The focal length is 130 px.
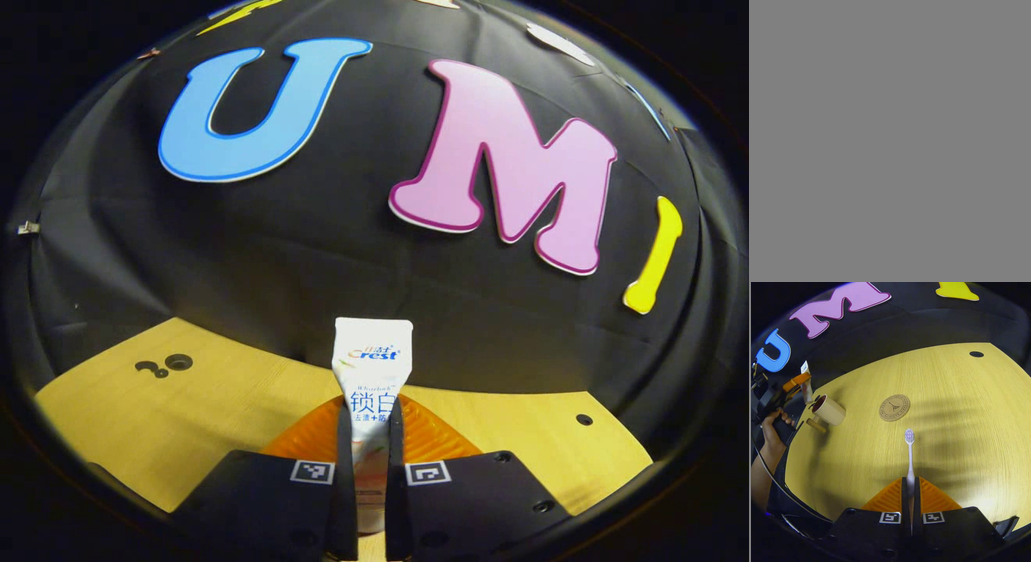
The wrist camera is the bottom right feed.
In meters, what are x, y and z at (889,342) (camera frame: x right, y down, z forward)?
(-0.020, -0.386, 0.433)

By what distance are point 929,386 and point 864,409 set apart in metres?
0.21

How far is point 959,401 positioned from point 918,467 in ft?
0.64

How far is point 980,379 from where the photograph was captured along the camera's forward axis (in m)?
0.27

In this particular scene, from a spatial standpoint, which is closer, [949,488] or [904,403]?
[949,488]

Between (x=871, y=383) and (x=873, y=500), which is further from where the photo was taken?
(x=871, y=383)

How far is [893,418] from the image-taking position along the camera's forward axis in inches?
12.49

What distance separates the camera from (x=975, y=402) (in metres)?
0.24

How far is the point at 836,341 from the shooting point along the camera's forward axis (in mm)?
395

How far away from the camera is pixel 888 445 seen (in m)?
0.28

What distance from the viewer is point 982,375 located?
0.882ft

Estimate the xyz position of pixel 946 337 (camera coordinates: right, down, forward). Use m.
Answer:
(0.218, -0.410, 0.374)

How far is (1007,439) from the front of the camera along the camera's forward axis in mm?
167

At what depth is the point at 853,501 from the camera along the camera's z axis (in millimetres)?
238

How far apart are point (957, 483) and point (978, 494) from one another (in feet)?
0.17

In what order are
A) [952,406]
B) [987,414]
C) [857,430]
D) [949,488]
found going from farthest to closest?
[857,430], [952,406], [987,414], [949,488]

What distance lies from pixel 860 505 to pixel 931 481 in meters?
0.18

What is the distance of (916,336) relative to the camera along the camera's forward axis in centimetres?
39.2

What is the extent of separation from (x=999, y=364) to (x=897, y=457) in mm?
471

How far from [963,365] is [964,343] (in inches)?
8.64

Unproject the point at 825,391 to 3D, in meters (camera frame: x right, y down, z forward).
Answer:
(-0.379, -0.201, 0.632)

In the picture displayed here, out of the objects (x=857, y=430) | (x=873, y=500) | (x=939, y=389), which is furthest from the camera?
(x=857, y=430)
